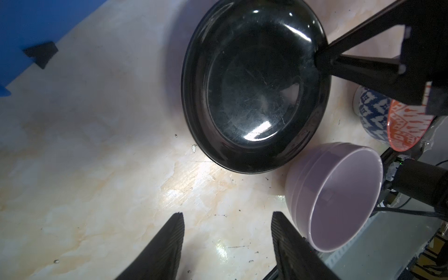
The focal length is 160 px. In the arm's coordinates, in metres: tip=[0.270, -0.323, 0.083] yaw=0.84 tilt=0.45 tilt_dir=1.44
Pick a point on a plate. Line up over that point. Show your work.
Plate: at (254, 84)
Where the gripper would land: (197, 171)
Error right in the picture ≈ 0.058 m
Error up in the picture ≈ 0.081 m
Picture right, in the arm's axes = (cos(yaw), sin(yaw)) = (cos(0.84), sin(0.84)) = (0.667, 0.745)
Picture up, in the arm's axes = (-sin(yaw), cos(yaw)) = (-0.745, 0.667)
Move = error right · picture right + error up · picture up = 0.058 · (0.667, 0.745) + 0.081 · (-0.745, 0.667) = (-0.022, 0.097) m
Goal = tip + move = (0.270, -0.323) + (-0.022, 0.097) = (0.248, -0.226) m
Length of the move = √((-0.022)² + 0.097²) = 0.099 m
Lined up already (within 0.02 m)? 0.099 ≥ 0.02, so no
